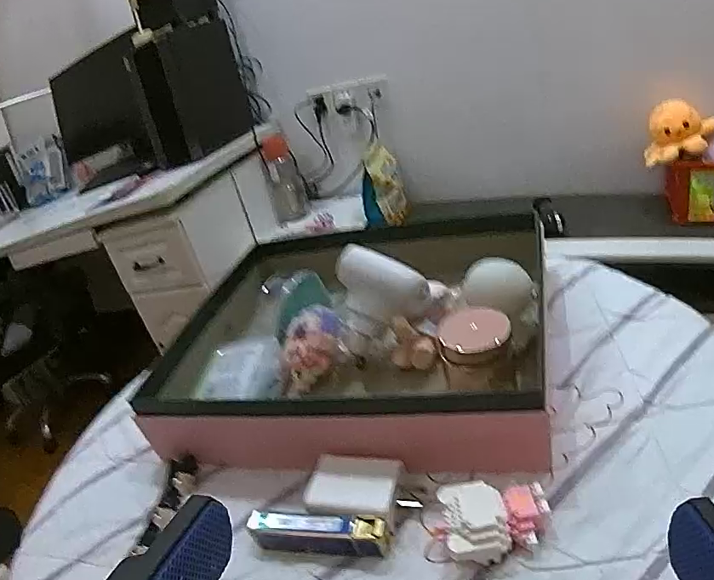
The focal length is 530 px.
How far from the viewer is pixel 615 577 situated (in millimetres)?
191

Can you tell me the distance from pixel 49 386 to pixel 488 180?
177.0 centimetres

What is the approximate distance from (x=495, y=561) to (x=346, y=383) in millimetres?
179

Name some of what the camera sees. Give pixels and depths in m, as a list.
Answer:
- blue tube box (321, 531): 0.253 m
- white box (352, 484): 0.272 m
- low cabinet (712, 265): 0.925 m
- pink-and-white block toy (491, 522): 0.219 m

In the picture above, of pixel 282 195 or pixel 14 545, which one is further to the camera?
pixel 282 195

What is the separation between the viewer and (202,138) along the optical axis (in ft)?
4.319

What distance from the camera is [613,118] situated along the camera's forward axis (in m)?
1.189

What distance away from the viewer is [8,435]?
1773 mm

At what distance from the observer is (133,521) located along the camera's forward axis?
311 mm

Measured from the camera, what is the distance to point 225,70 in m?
1.371

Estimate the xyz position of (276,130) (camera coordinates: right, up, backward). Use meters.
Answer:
(-0.253, 0.480, -1.523)

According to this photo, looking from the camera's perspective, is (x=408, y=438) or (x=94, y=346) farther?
(x=94, y=346)

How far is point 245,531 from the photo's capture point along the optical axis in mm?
284

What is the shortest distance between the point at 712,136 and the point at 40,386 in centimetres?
234.2

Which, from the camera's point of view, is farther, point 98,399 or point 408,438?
point 98,399

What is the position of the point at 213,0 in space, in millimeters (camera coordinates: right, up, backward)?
(-436, 825, -1297)

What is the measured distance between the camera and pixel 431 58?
128.9 centimetres

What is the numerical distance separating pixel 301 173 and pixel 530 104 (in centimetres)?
71.0
